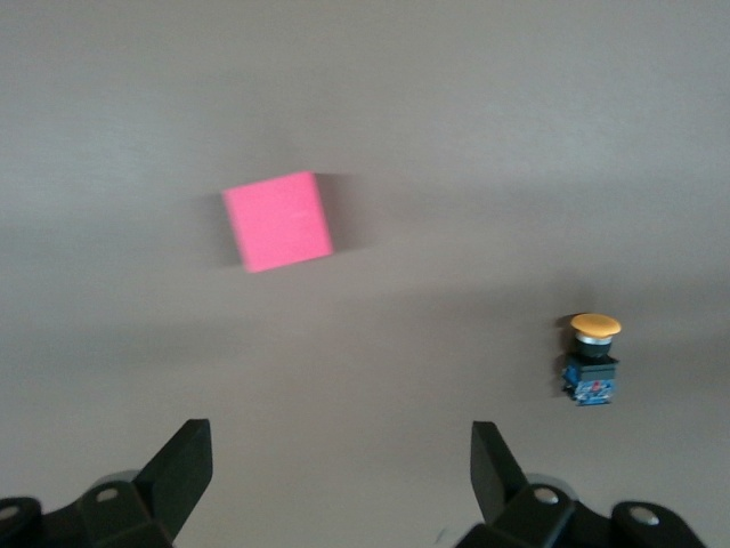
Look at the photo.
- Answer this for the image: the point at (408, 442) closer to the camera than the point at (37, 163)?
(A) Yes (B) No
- (B) No
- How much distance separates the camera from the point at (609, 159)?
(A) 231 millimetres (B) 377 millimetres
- (B) 377 millimetres
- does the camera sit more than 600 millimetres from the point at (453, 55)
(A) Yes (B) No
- (B) No
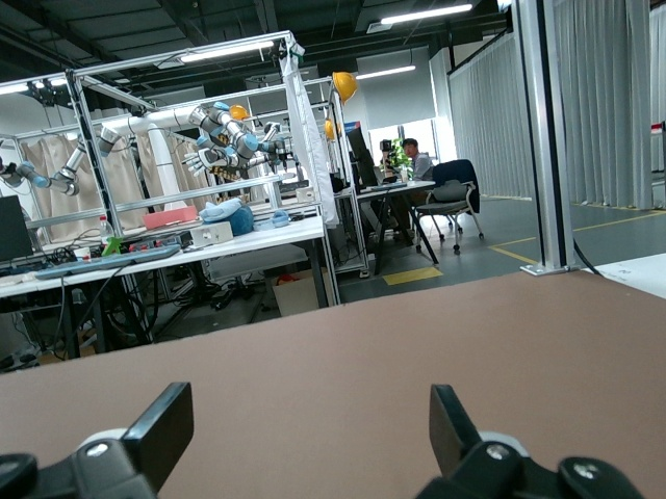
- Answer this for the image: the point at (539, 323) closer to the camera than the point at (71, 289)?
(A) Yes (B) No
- (A) Yes
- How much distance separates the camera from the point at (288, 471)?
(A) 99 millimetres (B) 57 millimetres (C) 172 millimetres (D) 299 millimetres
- (D) 299 millimetres
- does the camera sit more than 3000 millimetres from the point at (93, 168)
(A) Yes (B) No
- (B) No
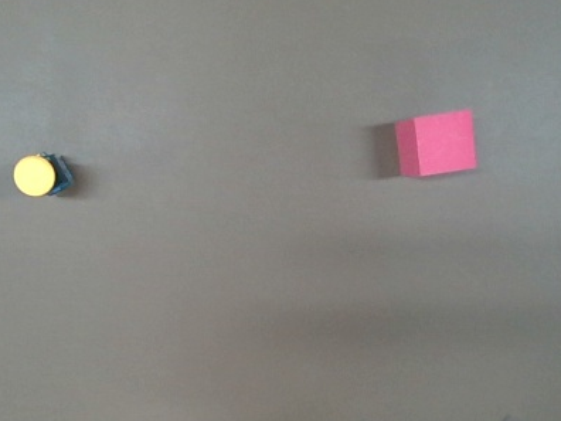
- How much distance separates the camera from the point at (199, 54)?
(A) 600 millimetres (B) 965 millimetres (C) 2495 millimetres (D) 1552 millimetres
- (A) 600 millimetres
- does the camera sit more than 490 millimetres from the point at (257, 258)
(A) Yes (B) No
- (A) Yes
